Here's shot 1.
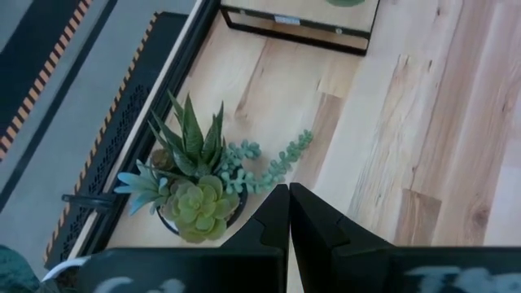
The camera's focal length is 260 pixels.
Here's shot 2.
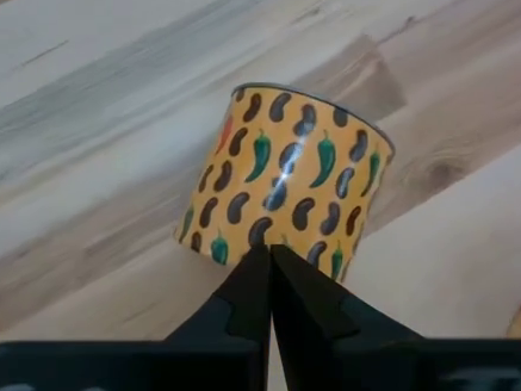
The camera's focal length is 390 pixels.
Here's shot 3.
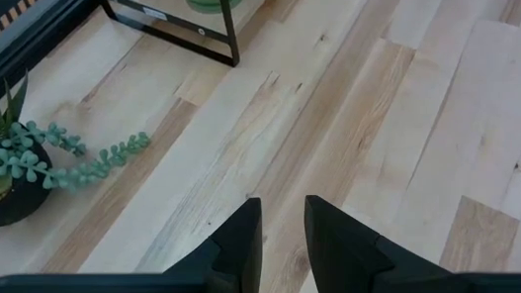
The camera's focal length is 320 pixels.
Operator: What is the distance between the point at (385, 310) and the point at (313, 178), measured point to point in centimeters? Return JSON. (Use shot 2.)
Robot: {"estimate_cm": 8.6}
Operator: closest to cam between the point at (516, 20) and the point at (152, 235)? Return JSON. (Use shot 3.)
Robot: {"estimate": "point at (152, 235)"}
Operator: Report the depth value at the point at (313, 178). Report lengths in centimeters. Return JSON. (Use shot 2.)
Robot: {"estimate_cm": 13.3}
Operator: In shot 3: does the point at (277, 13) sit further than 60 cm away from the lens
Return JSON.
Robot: {"estimate": false}
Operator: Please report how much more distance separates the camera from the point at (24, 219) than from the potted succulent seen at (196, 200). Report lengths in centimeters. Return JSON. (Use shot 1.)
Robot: {"estimate_cm": 121.9}
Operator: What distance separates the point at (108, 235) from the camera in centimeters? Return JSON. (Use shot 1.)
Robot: {"estimate_cm": 34.1}
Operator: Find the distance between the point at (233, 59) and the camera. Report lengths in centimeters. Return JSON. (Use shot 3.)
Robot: {"estimate_cm": 36.2}
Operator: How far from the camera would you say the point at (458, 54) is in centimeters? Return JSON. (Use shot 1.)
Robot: {"estimate_cm": 31.6}
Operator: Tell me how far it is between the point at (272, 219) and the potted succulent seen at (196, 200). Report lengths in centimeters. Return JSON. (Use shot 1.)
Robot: {"estimate_cm": 19.6}
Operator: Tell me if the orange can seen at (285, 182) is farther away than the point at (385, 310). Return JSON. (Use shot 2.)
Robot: {"estimate": false}
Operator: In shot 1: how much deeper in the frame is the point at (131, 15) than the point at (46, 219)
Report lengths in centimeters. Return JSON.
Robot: {"estimate_cm": 25.2}
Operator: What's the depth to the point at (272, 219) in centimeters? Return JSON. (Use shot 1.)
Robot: {"estimate_cm": 7.2}
